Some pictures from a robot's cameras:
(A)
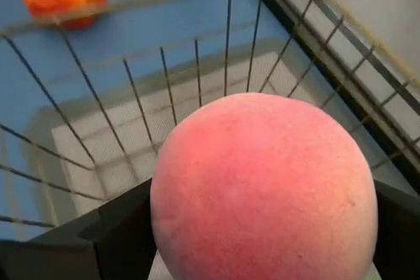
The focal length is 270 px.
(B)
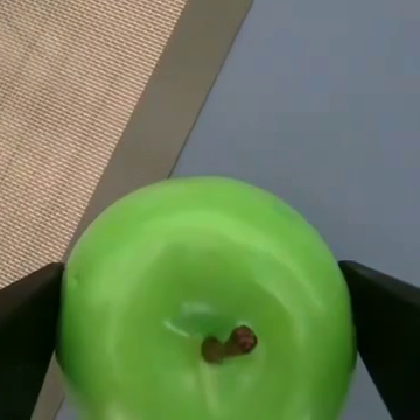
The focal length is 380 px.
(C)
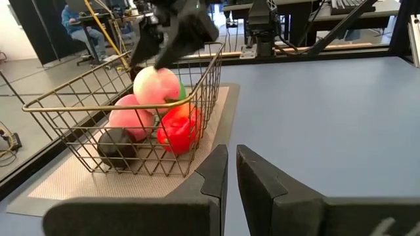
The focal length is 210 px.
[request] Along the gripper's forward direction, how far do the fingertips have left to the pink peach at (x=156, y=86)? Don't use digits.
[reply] Ten inches
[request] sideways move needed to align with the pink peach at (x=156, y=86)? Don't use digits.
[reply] Left: four inches
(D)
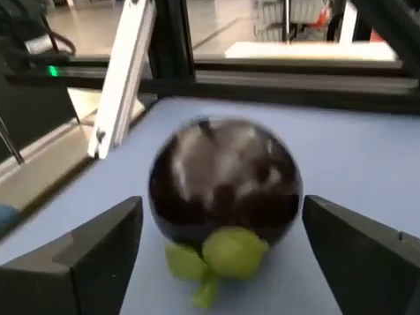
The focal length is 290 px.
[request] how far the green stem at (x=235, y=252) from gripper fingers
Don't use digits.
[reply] One inch
